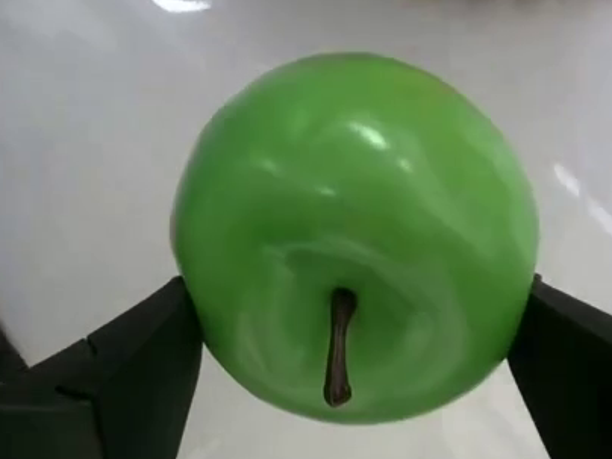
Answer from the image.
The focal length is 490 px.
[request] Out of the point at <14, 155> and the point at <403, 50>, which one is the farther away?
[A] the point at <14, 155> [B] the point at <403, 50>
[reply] [A]
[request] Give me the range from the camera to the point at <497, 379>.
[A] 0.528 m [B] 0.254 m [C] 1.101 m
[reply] [B]
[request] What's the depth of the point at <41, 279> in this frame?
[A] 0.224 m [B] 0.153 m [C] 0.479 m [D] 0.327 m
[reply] [D]
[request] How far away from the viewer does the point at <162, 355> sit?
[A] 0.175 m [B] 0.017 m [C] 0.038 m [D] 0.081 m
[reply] [D]
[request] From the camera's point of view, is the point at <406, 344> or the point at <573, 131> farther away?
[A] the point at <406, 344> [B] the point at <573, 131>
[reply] [B]
